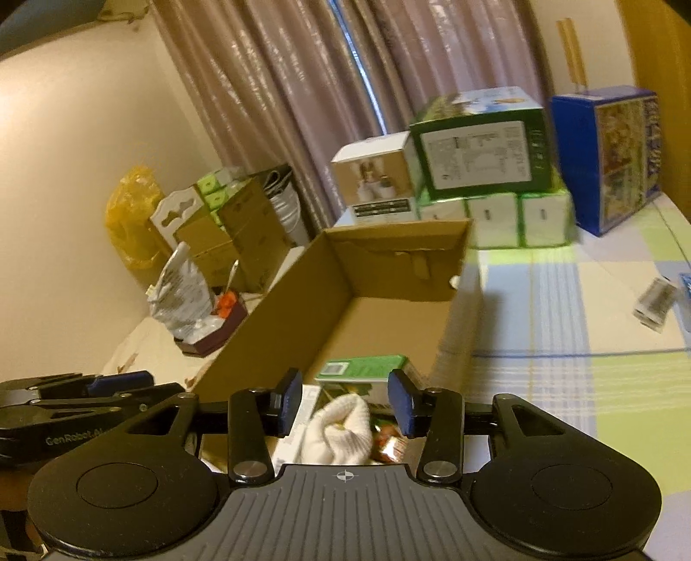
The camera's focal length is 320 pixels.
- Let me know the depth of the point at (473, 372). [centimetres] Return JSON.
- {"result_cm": 34.5}
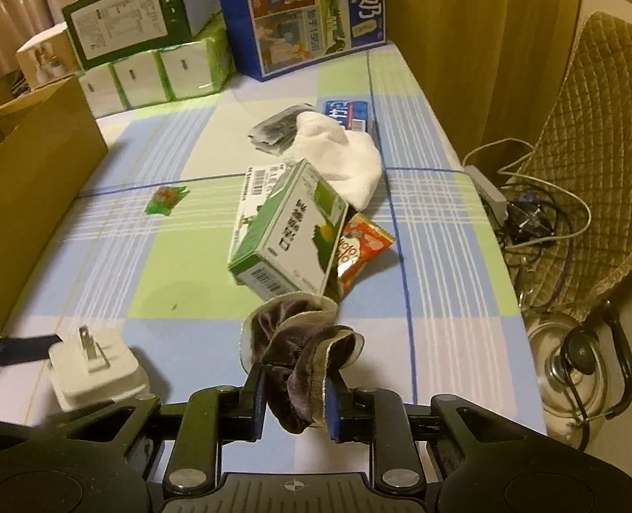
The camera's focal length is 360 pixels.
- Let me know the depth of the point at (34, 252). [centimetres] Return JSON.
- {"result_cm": 31.5}
